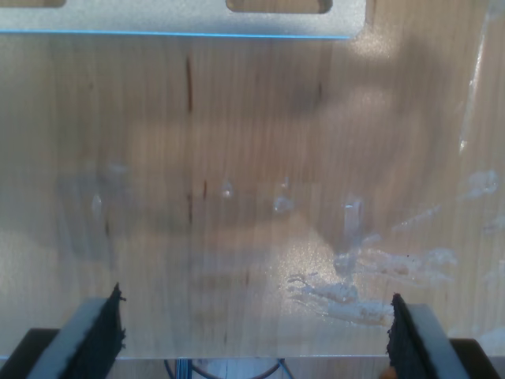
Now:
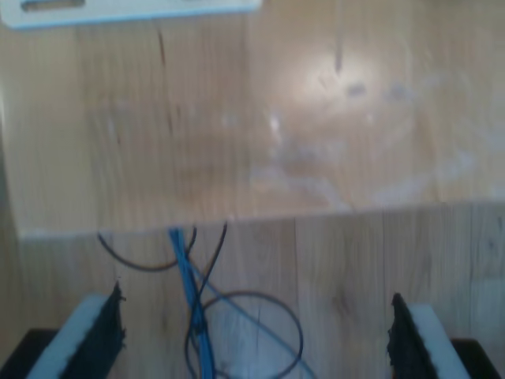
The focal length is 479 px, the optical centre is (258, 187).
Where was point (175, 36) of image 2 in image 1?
[214, 69]
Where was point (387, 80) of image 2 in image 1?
out of view
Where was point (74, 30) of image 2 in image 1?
[45, 44]
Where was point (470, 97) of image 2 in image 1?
out of view
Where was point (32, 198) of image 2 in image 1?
out of view
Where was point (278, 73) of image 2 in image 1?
[369, 141]
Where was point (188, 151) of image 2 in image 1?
[213, 247]
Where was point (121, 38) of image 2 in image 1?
[124, 64]
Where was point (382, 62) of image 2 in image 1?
out of view
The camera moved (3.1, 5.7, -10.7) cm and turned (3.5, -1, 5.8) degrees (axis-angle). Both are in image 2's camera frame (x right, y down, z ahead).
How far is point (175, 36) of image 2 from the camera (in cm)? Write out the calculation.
In image 1: (214, 69)
Lens distortion: small
Corrected for the turn = (214, 69) rotated by (-3.5, 1, -5.8) degrees = (213, 104)
Shift in y = 104 − 36 = 68 px
Pixels from centre = 104 − 187 = -83 px
Depth = (focal length × move down − pixels from centre × move ahead) / shift = (479 × 5.7 − (-83) × (-10.7)) / 68 = (2730.3 − 888.1) / 68 = 1842.2 / 68 = 27.1 cm
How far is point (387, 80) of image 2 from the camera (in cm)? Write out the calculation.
In image 1: out of view, so can't triangulate
Depth ≈ 28.7 cm
